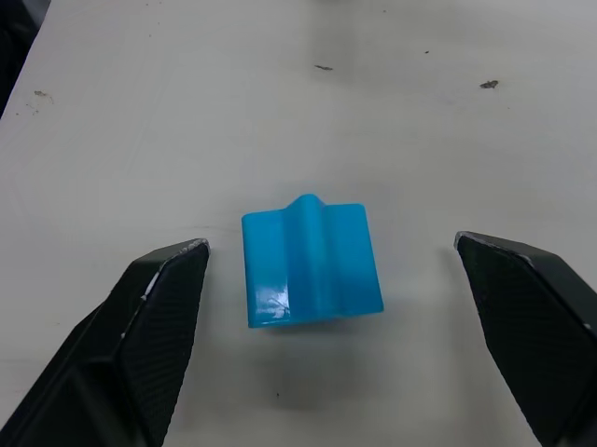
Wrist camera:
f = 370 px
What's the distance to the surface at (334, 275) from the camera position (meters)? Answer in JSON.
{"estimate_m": 0.086}
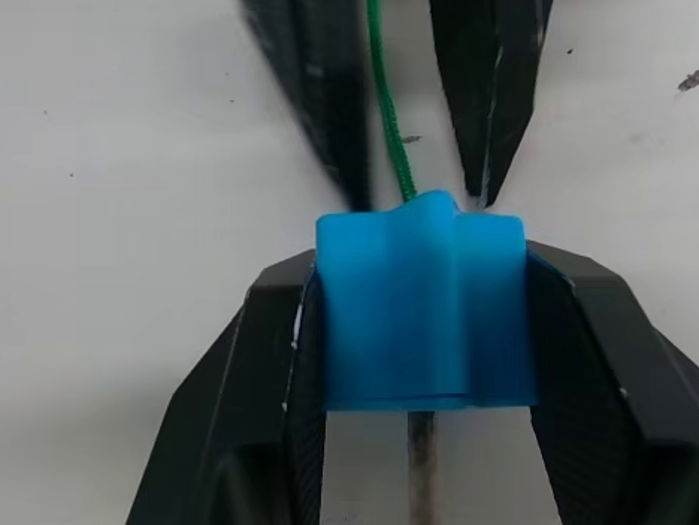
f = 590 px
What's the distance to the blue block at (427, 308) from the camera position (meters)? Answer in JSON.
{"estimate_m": 0.079}
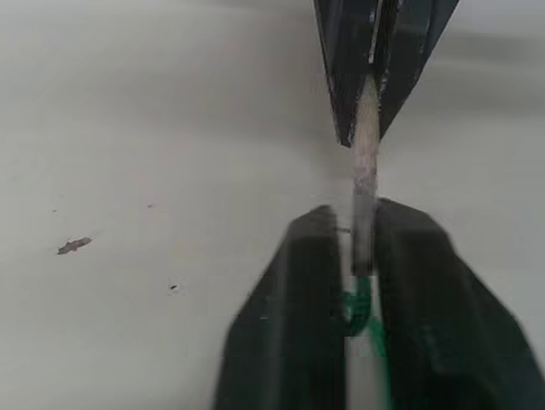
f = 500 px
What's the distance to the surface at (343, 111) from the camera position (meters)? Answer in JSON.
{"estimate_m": 0.106}
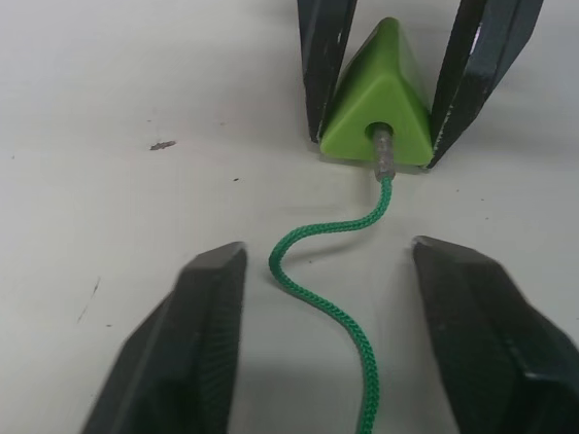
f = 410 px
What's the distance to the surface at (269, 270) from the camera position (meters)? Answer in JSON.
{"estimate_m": 0.094}
